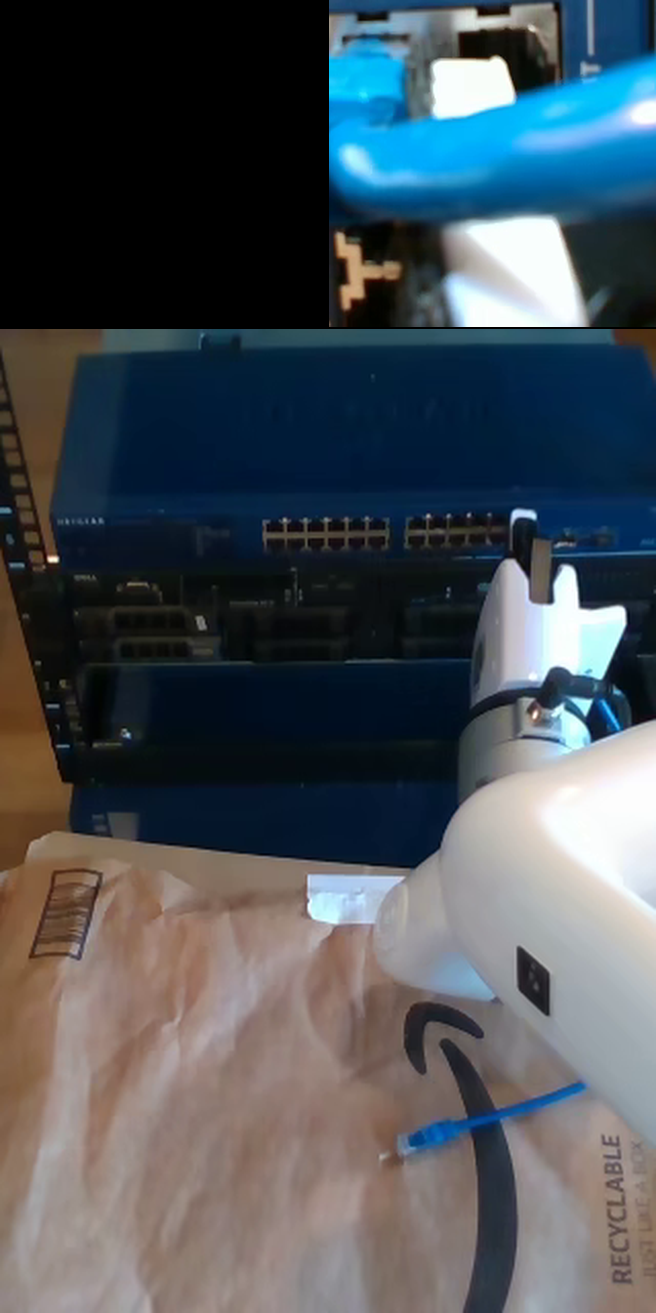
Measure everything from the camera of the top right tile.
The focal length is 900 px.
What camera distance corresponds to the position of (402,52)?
96 millimetres

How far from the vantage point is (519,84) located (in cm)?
9.8

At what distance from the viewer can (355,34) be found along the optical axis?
96 millimetres

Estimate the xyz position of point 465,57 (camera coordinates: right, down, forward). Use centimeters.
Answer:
(-0.3, -1.1, 9.7)

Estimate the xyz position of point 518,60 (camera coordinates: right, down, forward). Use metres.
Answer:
(0.003, -0.011, 0.096)

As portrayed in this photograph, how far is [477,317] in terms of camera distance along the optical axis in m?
0.07

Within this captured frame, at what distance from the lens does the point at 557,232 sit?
3.13 inches

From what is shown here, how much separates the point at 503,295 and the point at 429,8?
35mm

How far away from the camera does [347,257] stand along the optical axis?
105 millimetres

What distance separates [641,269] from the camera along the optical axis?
76mm

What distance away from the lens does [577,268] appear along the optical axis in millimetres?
76

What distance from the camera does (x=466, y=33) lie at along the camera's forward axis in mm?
95

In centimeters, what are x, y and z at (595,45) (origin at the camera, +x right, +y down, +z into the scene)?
(1.1, -1.2, 9.5)
